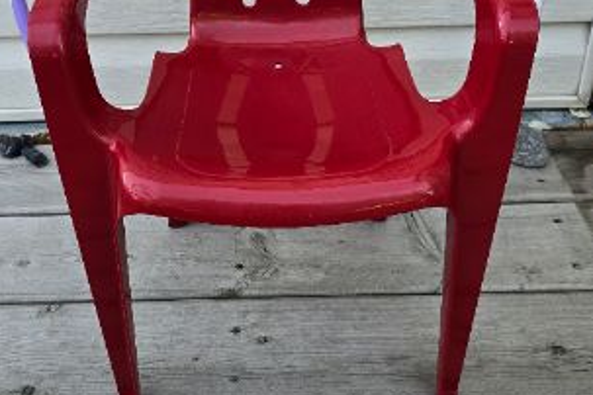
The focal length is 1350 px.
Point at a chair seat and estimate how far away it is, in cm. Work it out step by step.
Pixel: (282, 131)
Edge pixels: (114, 139), (451, 128)
Span in the image = sqrt((451 - 114)**2 + (139 - 128)**2) = 337 px
Actual span ~ 27.3 cm
Depth = focal length * actual span / span in the image = 1350 * 27.3 / 337 = 109.4 cm
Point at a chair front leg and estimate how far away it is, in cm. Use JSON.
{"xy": [104, 264], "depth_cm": 106.1}
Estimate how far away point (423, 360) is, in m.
1.19
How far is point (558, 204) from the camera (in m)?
1.39
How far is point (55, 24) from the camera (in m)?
0.96
